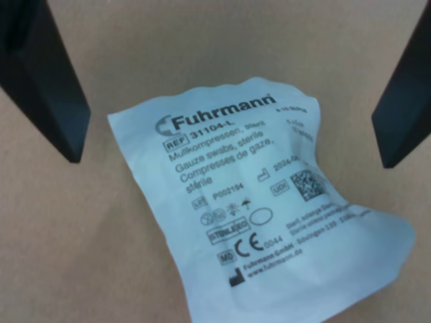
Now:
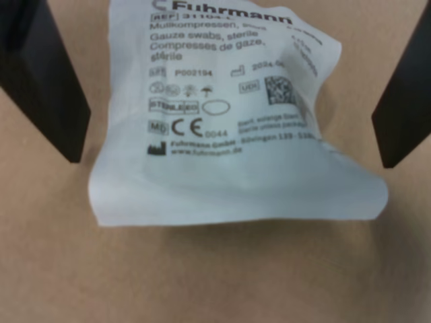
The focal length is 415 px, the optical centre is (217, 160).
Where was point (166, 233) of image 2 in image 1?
hidden
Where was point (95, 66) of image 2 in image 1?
hidden
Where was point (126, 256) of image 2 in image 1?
out of view
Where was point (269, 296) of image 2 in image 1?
out of view
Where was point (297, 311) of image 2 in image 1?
out of view
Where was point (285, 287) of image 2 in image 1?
out of view
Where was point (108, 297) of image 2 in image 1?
out of view
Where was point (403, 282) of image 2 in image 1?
out of view
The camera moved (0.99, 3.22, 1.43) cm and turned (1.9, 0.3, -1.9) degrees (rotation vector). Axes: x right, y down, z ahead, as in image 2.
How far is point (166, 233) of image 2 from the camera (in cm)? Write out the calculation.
Same point in image 1: hidden, so can't triangulate
Estimated depth ≈ 12.1 cm
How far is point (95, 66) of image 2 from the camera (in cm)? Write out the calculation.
Same point in image 1: hidden, so can't triangulate
Estimated depth ≈ 14.4 cm
